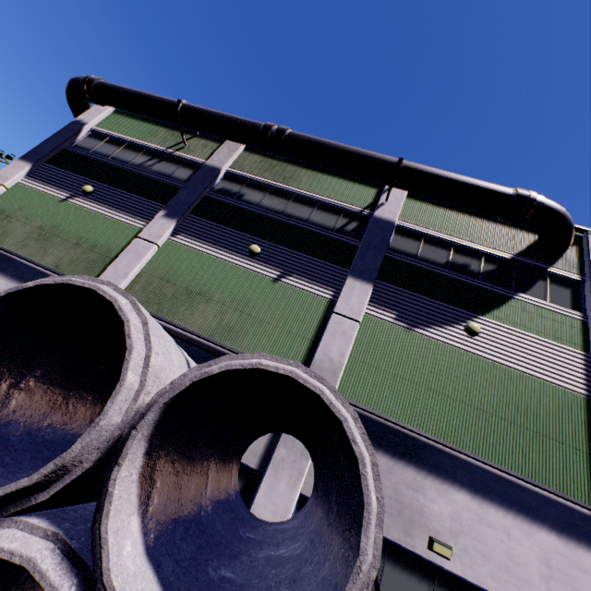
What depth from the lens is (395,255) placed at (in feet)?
37.0

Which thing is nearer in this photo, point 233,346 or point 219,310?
point 233,346

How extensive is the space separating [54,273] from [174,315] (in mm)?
4858

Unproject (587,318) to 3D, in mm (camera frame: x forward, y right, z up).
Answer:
(10000, 9891, -766)

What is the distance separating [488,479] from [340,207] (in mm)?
10340

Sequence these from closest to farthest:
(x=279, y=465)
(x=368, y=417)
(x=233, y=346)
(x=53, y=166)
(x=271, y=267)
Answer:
1. (x=279, y=465)
2. (x=368, y=417)
3. (x=233, y=346)
4. (x=271, y=267)
5. (x=53, y=166)

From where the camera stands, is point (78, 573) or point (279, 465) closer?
point (78, 573)

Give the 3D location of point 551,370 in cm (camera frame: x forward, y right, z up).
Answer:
(908, 787, -231)

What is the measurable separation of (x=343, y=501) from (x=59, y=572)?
7.18 ft

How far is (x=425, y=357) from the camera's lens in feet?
30.3

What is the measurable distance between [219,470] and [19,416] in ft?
9.68

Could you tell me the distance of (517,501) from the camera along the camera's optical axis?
740 centimetres

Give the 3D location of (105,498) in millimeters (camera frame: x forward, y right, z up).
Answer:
(2047, -1314, -1404)

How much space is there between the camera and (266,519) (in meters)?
7.01

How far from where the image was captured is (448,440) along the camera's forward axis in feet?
26.5

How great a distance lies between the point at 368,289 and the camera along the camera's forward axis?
1024 cm

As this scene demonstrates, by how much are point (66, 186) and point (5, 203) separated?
2.43 meters

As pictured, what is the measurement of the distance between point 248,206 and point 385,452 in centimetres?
1019

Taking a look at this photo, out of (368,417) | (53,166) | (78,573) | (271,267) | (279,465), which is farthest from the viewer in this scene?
(53,166)

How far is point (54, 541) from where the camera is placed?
202cm

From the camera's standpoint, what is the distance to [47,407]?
3832 mm

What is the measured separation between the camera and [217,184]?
13.3 m
